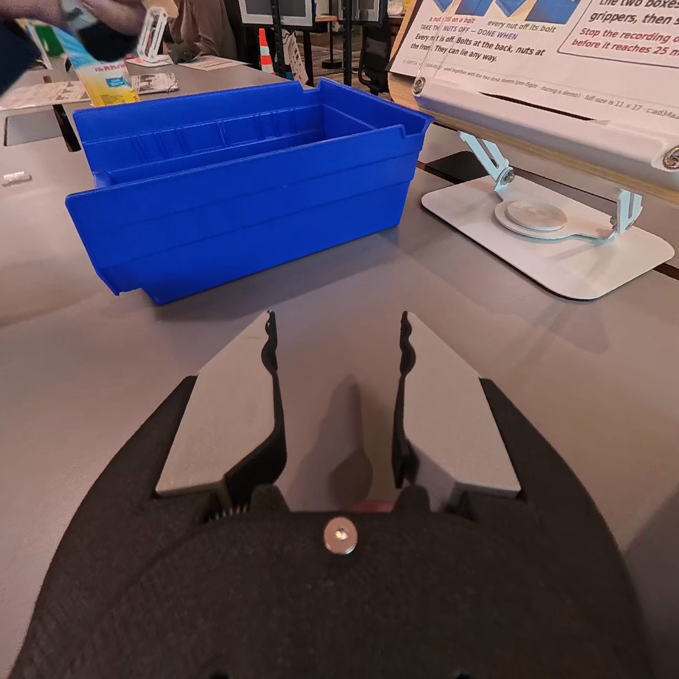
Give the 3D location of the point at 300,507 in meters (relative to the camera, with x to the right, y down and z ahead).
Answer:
(-0.021, 0.090, 0.154)

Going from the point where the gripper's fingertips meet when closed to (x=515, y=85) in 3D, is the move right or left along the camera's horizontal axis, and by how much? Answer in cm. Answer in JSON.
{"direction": "right", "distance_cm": 12.6}

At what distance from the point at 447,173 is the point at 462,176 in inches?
0.86

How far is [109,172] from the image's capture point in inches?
12.46

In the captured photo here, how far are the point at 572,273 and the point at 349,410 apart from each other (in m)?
0.25

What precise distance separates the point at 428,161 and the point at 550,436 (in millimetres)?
436

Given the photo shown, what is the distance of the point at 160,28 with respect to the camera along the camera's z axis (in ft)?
3.33

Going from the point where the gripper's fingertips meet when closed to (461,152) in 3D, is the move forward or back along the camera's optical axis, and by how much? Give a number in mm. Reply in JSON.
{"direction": "forward", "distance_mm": 313}

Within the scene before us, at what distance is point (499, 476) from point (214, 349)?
0.21 m

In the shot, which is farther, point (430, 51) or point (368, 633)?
point (430, 51)

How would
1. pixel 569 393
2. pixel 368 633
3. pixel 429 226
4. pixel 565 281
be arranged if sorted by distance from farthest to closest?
pixel 429 226
pixel 565 281
pixel 569 393
pixel 368 633

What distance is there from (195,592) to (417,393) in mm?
65

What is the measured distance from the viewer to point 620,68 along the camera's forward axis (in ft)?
0.55

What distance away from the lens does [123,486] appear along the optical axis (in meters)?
0.06

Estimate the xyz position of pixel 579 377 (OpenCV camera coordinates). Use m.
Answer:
(0.169, 0.027, 0.201)

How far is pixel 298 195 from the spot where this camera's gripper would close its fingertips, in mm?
139

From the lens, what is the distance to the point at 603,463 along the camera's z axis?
0.17 meters

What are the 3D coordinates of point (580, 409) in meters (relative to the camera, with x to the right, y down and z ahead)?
(0.157, 0.046, 0.186)

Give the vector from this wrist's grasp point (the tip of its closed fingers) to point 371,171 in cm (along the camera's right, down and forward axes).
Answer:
(2.9, -13.7, 10.3)

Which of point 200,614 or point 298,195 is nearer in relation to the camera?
point 200,614

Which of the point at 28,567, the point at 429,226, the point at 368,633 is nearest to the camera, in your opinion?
the point at 368,633

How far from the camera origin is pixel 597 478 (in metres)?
0.16

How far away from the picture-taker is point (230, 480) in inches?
2.46

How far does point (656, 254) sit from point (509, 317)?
0.615 ft

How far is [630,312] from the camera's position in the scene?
239mm

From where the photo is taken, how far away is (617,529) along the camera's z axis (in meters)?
0.14

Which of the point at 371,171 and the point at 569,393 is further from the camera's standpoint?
the point at 371,171
